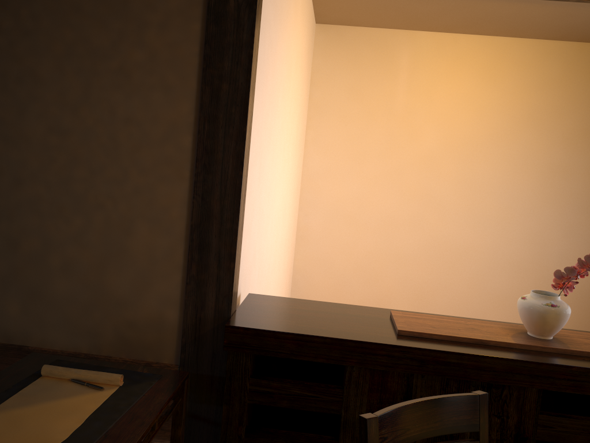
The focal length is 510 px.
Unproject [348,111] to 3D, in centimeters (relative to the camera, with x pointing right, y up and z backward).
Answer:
(56, 100, -533)

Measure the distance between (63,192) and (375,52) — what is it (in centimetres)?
403

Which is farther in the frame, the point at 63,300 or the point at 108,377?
the point at 63,300

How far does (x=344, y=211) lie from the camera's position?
5404 millimetres

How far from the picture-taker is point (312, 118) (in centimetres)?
537

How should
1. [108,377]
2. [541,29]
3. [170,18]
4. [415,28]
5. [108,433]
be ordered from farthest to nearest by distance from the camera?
[415,28] > [541,29] > [170,18] > [108,377] > [108,433]

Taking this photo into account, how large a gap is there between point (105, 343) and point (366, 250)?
373 cm

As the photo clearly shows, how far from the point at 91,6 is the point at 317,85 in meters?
3.61

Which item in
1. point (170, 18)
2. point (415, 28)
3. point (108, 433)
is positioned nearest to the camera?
point (108, 433)

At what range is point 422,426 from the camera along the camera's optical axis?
1.39 m

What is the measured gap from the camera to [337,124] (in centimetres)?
535

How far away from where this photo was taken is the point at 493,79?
204 inches

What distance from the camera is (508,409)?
5.83 ft

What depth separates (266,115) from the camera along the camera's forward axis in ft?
8.36

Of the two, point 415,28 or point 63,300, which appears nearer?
point 63,300

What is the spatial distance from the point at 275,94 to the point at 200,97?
957 millimetres

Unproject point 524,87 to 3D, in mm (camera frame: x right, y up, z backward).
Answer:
(2318, 1206, -5170)

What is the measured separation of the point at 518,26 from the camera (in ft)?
15.7

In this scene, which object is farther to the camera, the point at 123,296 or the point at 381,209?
the point at 381,209

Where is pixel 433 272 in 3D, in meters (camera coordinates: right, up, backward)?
(1.46, -0.69, -5.37)

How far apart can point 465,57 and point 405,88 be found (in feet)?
2.21

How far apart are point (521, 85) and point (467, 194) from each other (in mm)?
1223

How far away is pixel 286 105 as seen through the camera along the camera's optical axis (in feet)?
11.1
